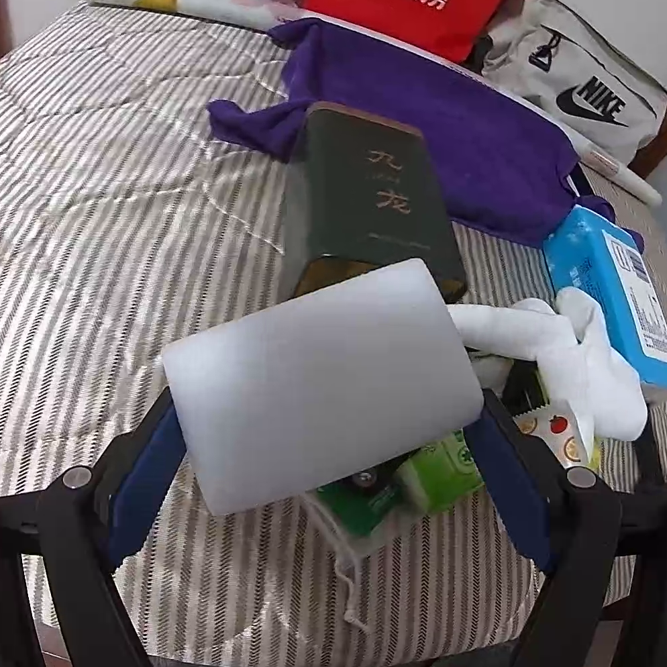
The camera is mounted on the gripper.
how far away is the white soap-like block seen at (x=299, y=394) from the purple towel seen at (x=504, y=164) Roughly 14.9 inches in a straight line.
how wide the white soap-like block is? I'd say 1.9 inches.
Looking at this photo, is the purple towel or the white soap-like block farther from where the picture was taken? The purple towel is further away.
